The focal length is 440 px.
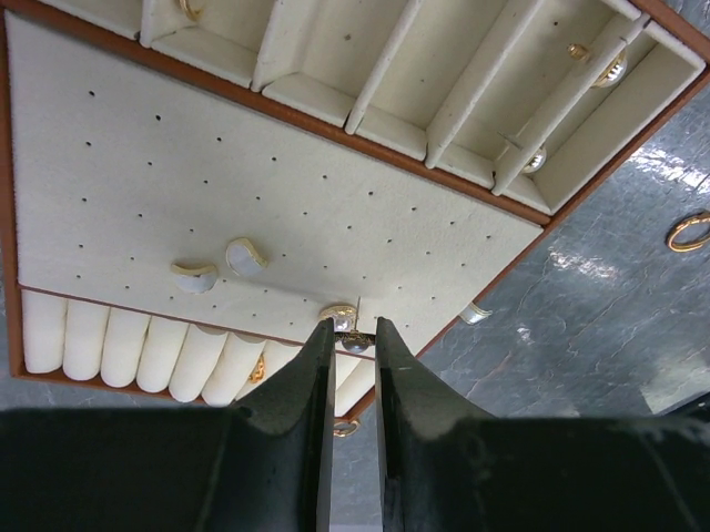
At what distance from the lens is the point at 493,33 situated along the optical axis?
11.2cm

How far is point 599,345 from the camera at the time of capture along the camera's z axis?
0.245 meters

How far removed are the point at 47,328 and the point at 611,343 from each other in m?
0.273

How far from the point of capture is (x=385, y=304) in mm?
163

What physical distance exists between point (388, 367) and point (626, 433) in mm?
66

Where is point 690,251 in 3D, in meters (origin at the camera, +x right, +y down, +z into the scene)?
(0.146, -0.008, 0.192)

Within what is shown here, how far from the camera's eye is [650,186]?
0.533 feet

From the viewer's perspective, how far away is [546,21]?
4.55 inches

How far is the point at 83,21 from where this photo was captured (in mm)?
90

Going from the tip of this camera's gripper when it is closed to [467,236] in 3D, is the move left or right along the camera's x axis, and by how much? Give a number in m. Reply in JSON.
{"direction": "right", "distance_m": 0.036}

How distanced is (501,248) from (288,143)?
7.8 centimetres

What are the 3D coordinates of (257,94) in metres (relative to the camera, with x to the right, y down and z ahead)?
(-0.025, -0.042, 0.106)

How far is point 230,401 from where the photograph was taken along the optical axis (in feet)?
0.682

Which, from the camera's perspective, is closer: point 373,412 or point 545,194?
point 545,194

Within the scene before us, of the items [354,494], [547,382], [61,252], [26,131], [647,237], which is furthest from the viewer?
[354,494]

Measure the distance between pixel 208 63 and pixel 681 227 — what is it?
7.36 inches

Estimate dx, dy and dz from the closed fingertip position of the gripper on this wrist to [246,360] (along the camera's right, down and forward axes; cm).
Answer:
(-4.7, 2.1, 3.5)

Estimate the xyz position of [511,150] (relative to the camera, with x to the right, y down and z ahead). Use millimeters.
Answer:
(46, -36, 134)

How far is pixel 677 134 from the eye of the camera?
0.481 ft

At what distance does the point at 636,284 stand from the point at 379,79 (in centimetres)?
17.1

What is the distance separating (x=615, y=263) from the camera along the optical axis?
0.194 metres

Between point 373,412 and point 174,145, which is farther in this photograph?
point 373,412

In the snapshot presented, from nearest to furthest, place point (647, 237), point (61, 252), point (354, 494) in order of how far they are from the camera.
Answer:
point (61, 252) < point (647, 237) < point (354, 494)

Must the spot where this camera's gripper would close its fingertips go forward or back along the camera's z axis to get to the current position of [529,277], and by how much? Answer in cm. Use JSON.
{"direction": "forward", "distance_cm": 4.6}

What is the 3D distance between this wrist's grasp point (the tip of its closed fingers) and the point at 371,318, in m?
0.020

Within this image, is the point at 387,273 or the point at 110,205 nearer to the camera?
the point at 110,205

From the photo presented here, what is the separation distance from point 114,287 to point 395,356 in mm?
104
